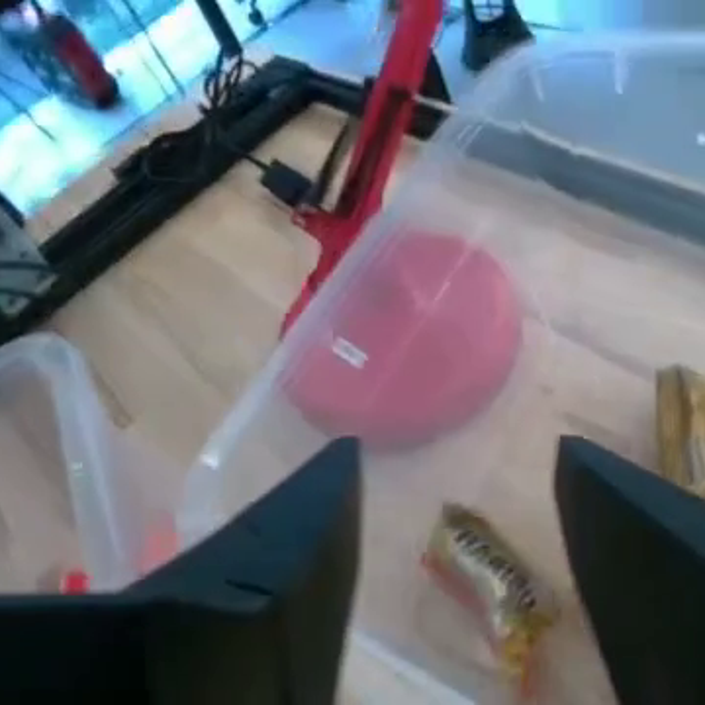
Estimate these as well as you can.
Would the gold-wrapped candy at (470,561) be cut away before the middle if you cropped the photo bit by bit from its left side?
No.
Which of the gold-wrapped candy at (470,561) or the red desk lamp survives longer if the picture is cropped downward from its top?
The gold-wrapped candy.
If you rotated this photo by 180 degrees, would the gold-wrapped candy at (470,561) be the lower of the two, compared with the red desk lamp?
No.
